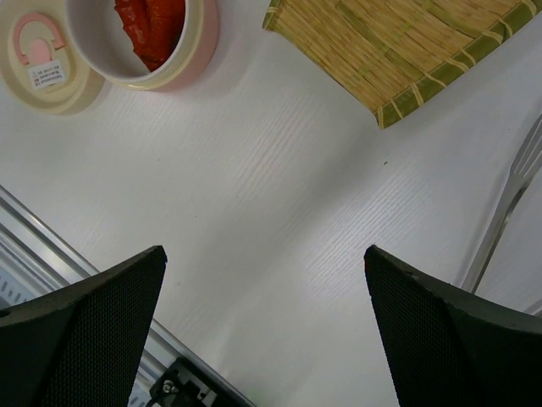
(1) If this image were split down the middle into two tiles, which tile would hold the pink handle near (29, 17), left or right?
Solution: left
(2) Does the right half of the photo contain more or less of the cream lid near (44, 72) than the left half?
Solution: less
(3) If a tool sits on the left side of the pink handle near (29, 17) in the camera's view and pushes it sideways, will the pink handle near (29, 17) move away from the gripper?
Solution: no
